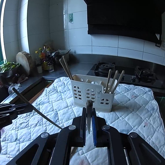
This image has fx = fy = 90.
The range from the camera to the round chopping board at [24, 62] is 78.8 cm.
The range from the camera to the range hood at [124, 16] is 68.2 cm.
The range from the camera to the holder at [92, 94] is 35.9 cm.
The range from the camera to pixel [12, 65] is 70.8 cm.
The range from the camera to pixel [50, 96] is 52.0 cm.
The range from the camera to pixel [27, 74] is 85.8 cm.
